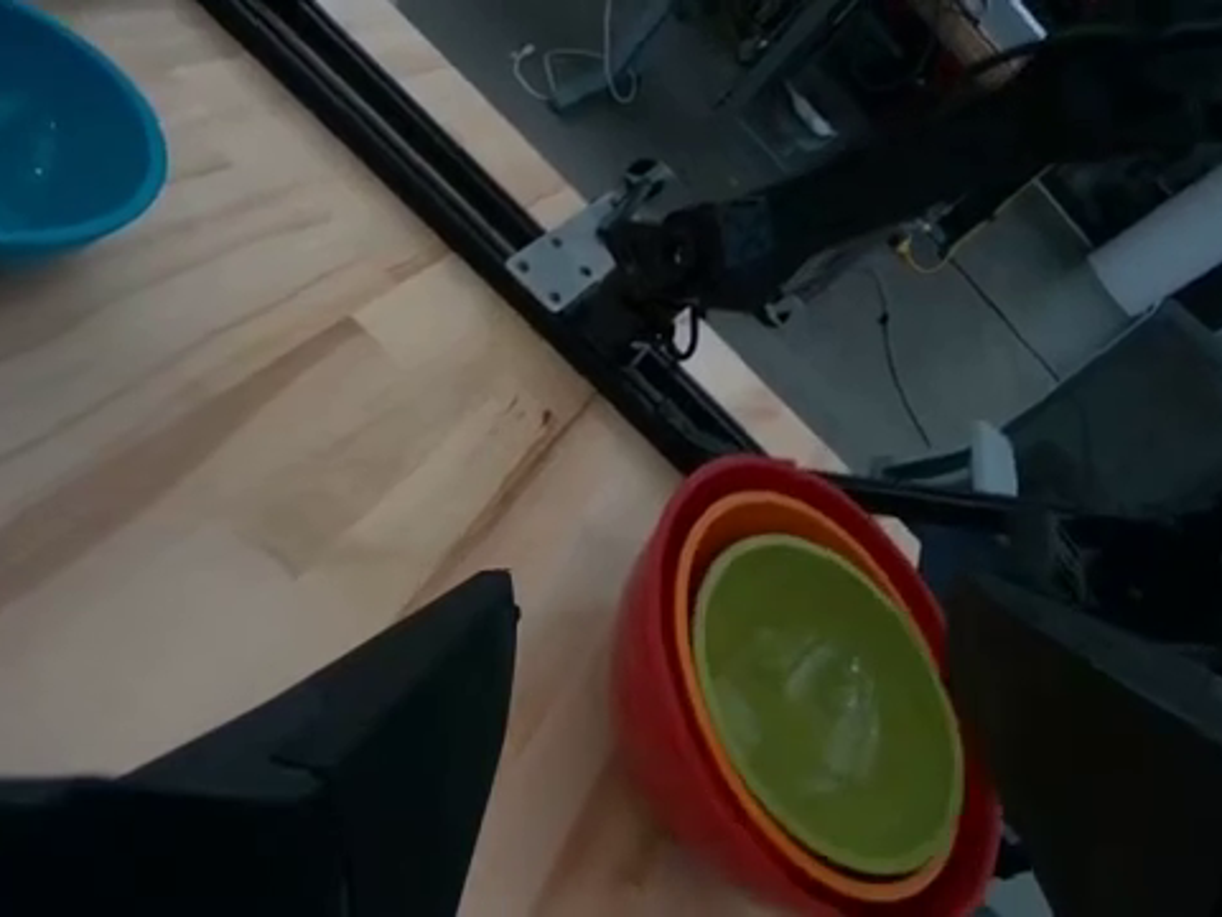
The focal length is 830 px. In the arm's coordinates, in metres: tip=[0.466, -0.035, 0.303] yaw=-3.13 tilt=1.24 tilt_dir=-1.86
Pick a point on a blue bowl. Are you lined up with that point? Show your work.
Blue bowl: at (6, 128)
Where the gripper would land if it went straight down: below the picture
Offset right in the picture ≈ -0.196 m
Offset up in the picture ≈ 0.303 m
Picture right, in the arm's axes = (cos(yaw), sin(yaw)) = (cos(-3.13), sin(-3.13)) = (-1.000, -0.012)
Picture up, in the arm's axes = (-sin(yaw), cos(yaw)) = (0.012, -1.000)
Move = offset right × picture right + offset up × picture up = -0.196 × (-1.000, -0.012) + 0.303 × (0.012, -1.000) = (0.200, -0.301) m
Goal = tip + move = (0.466, -0.035) + (0.200, -0.301) = (0.666, -0.336) m
Length of the move = √(0.200² + (-0.301)²) = 0.361 m
Lined up (within 0.02 m)? 0.361 ≥ 0.02, so no
